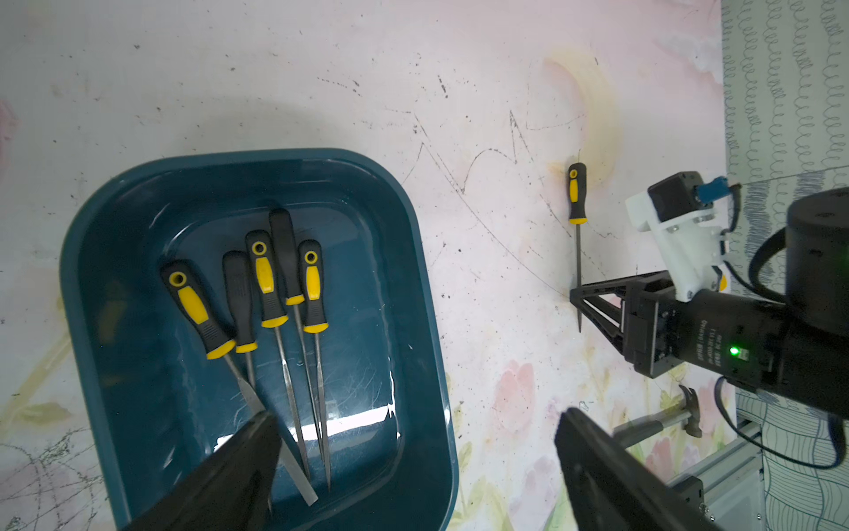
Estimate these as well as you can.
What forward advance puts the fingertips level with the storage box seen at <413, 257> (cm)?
The storage box seen at <413, 257> is 10.9 centimetres ahead.
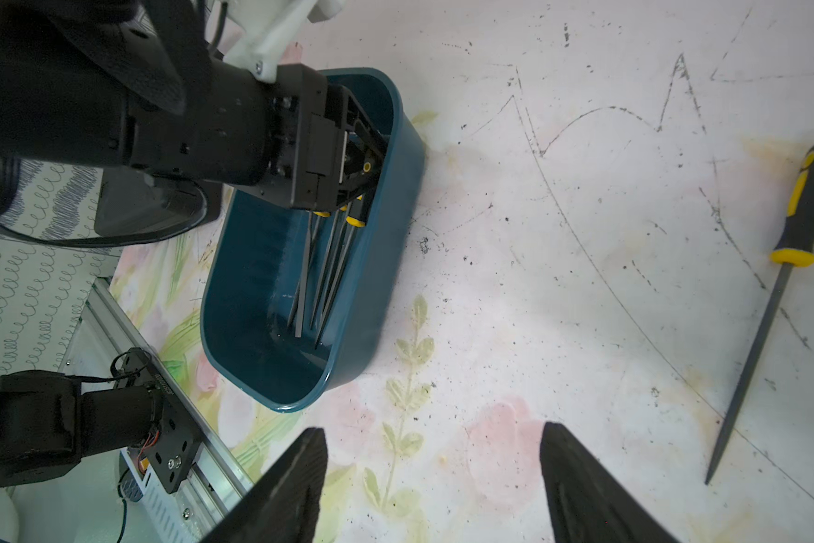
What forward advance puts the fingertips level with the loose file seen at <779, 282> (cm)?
The loose file seen at <779, 282> is 7.9 centimetres ahead.
